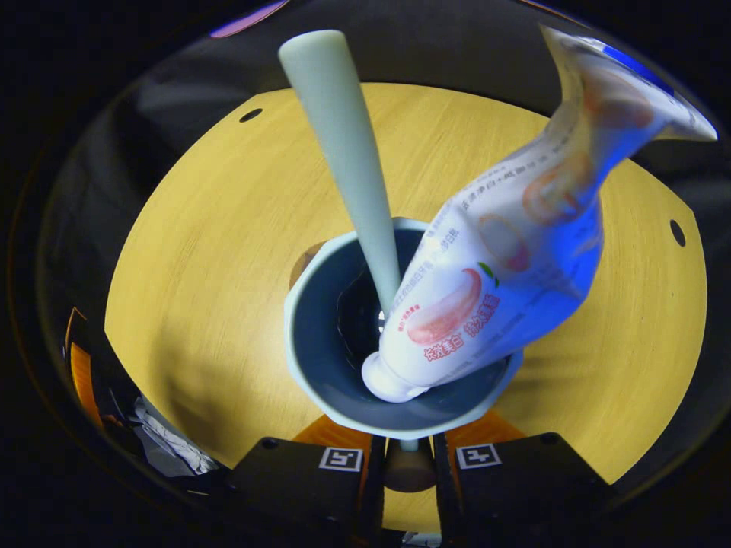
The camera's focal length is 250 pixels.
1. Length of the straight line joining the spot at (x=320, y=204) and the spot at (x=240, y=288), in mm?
120
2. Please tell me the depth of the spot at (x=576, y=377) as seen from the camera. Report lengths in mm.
134
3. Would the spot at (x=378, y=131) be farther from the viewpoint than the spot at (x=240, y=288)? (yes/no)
yes
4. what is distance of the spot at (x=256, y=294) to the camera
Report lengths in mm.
210
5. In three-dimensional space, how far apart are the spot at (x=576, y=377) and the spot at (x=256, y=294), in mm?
304
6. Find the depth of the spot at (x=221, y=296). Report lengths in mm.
219
